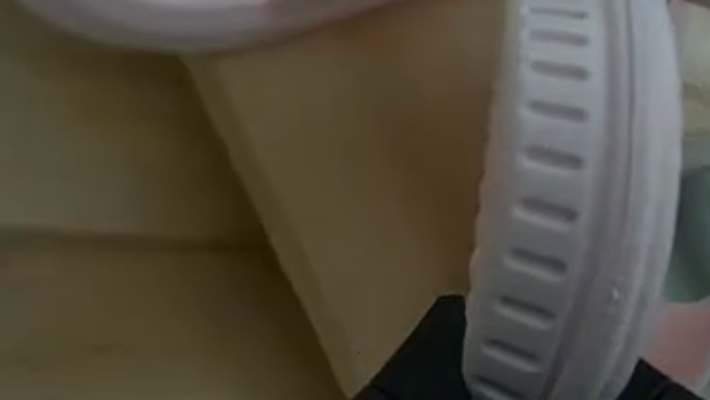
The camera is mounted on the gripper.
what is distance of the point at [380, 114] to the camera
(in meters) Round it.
Relative to the camera, the point at [380, 114] sits at a depth of 0.19 meters.
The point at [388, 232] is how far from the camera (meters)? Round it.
The camera sees the point at [388, 232] at a depth of 0.19 meters.
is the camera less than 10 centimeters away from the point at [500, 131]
yes
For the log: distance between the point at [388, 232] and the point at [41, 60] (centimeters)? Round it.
The point at [41, 60] lies at a distance from the point at [388, 232] of about 10 centimeters.
